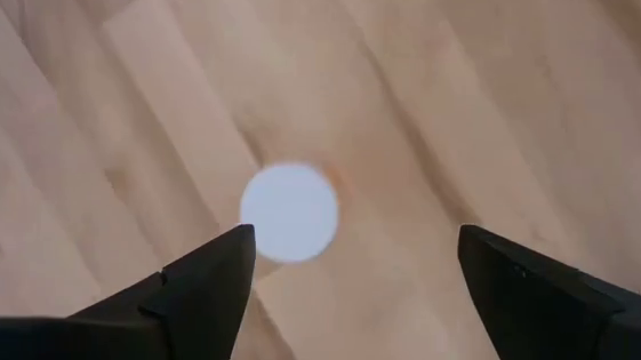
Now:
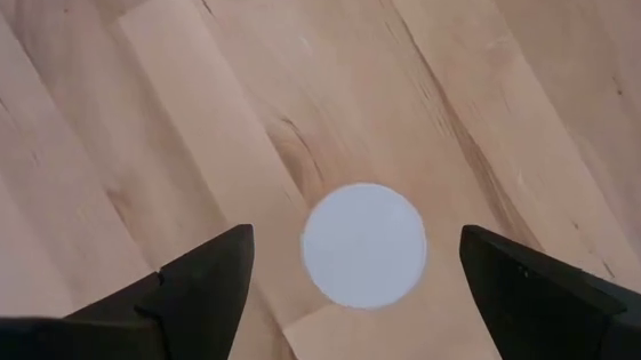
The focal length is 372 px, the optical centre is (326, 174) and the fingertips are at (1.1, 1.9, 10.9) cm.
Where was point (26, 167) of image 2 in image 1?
[38, 152]
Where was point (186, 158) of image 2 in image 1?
[167, 142]
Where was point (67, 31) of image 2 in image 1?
[63, 35]
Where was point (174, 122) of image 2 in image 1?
[155, 111]
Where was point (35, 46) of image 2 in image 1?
[38, 48]
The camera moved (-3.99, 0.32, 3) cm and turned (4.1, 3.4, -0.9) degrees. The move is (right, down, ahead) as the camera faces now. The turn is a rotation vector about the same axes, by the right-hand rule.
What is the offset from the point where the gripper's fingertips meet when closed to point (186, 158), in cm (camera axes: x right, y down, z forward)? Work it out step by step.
Match in image 1: (167, 142)
Lens distortion: small
Corrected for the turn = (167, 142) rotated by (-4.1, -3.4, 0.9) degrees = (141, 165)
Disparity in x = 141 - 186 = -45 px
Pixels from centre = 141 - 326 = -185 px
Depth = (focal length * move right - pixels from centre * move ahead) / disparity = (372 * (-3.99) - (-185) * 3) / (-45) = (-1484.28 - (-555)) / (-45) = -929.28 / (-45) = 20.7 cm
Right of the camera = (x - centre x) * depth / focal length = (186 - 326) * 20.7 / 372 = -7.8 cm
Down from the camera = (y - centre y) * depth / focal length = (158 - 174) * 20.7 / 372 = -0.9 cm
From the fingertips = (right, down, depth) - fingertips = (-7.8, -0.9, 20.7) - (1.1, 1.9, 10.9) = (-8.9, -2.8, 9.8) cm
Between the fingers? no
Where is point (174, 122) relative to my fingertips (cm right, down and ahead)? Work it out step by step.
Match in image 1: (155, 111)
Lens distortion: small
Corrected for the turn = (155, 111) rotated by (-4.1, -3.4, 0.9) degrees = (130, 134)
Disparity in x = 130 - 174 = -44 px
Pixels from centre = 130 - 326 = -196 px
Depth = (focal length * move right - pixels from centre * move ahead) / disparity = (372 * (-3.99) - (-196) * 3) / (-44) = (-1484.28 - (-588)) / (-44) = -896.28 / (-44) = 20.4 cm
Right of the camera = (x - centre x) * depth / focal length = (174 - 326) * 20.4 / 372 = -8.3 cm
Down from the camera = (y - centre y) * depth / focal length = (122 - 174) * 20.4 / 372 = -2.9 cm
From the fingertips = (right, down, depth) - fingertips = (-8.3, -2.9, 20.4) - (1.1, 1.9, 10.9) = (-9.4, -4.8, 9.5) cm
Between the fingers? no
